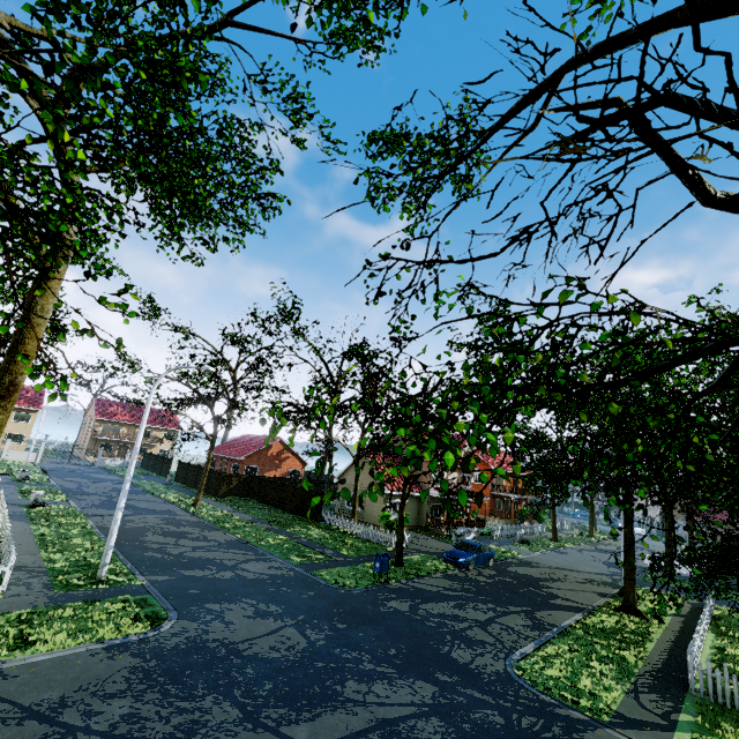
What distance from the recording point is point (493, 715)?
9.27 meters

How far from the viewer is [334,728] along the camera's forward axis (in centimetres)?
810

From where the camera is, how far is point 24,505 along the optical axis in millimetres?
23625

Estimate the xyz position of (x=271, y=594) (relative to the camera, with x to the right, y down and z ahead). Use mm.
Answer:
(-3969, 9136, 15031)

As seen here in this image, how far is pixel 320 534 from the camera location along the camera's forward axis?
87.2ft

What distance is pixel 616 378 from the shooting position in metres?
21.2

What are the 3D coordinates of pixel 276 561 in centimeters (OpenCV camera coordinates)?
(-489, 1011, 1942)

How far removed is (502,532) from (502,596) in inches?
771

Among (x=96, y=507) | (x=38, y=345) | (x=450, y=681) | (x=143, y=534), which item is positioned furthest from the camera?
(x=96, y=507)

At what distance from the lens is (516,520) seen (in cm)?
4681

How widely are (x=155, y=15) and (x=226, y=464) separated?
1918 inches

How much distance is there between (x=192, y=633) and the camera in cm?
1120

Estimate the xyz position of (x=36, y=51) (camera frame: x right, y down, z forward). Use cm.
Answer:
(-473, -452, 525)

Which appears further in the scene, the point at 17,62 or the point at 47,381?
the point at 47,381

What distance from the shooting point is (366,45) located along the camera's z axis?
20609 mm

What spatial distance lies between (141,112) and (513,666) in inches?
877

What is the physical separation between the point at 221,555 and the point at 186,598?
18.9ft

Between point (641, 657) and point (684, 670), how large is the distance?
1.25 metres

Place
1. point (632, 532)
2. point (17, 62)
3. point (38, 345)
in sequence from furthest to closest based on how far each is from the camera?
point (632, 532)
point (38, 345)
point (17, 62)

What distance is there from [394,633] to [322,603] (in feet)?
10.7

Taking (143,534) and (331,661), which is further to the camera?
(143,534)

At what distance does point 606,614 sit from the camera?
17.8 m

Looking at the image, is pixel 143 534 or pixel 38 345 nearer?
pixel 38 345
